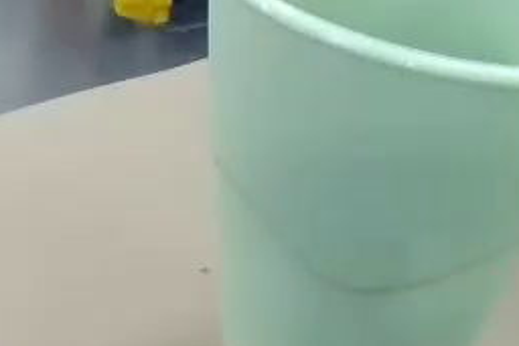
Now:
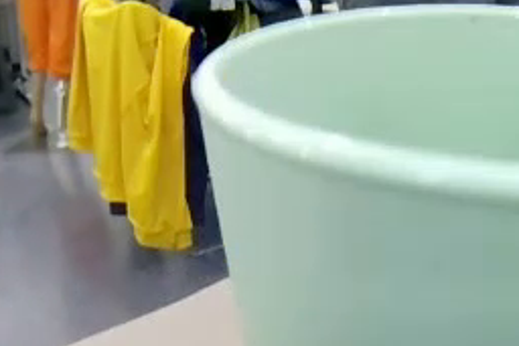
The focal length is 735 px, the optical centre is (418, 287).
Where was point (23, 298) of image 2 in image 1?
out of view
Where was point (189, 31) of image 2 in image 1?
out of view
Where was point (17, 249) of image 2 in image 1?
out of view
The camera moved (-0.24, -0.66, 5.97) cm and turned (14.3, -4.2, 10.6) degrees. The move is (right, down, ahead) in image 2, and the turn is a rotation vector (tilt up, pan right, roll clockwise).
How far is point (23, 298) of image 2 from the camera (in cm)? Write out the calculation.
Match in image 1: out of view, so can't triangulate
Estimated depth ≈ 180.2 cm
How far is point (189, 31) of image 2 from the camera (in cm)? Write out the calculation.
Match in image 1: out of view, so can't triangulate
Estimated depth ≈ 165.7 cm
